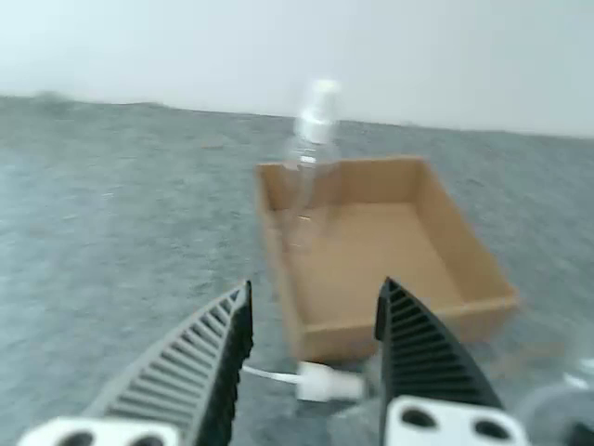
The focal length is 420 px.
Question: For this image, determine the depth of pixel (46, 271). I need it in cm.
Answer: 31.9 cm

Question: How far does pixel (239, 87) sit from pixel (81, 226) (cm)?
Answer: 30.8 cm

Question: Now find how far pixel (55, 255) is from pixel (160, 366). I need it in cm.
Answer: 28.7 cm

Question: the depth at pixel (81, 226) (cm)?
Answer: 35.1 cm

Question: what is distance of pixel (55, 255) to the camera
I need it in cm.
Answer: 32.9 cm

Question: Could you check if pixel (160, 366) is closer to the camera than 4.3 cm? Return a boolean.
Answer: false

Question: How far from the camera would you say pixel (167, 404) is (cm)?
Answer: 8.1 cm

